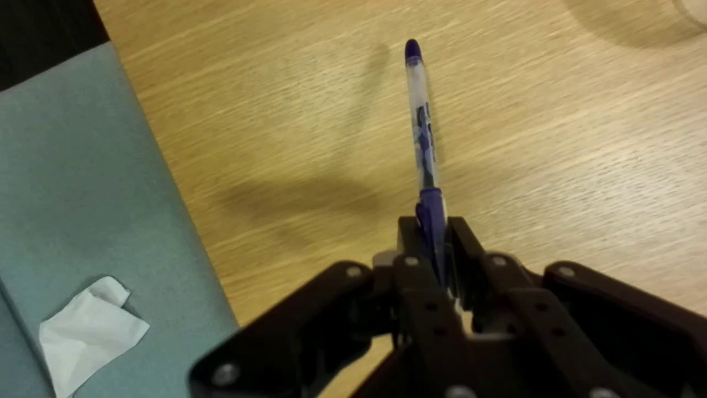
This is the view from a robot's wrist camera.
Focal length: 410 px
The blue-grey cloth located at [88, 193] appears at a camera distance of 0.53 m.
